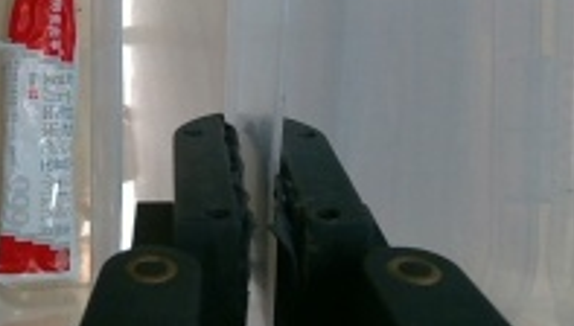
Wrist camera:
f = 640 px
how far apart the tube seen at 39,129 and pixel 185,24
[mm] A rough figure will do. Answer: 73
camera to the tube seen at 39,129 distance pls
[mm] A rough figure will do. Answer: 232
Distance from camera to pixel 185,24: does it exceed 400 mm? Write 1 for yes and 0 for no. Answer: 0
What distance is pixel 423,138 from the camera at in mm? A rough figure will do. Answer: 215
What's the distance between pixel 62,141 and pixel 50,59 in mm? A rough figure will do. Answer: 32
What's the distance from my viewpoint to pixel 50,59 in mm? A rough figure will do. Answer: 230
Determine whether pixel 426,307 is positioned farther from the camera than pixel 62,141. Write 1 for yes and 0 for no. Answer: 0
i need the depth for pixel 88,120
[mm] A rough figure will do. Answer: 253
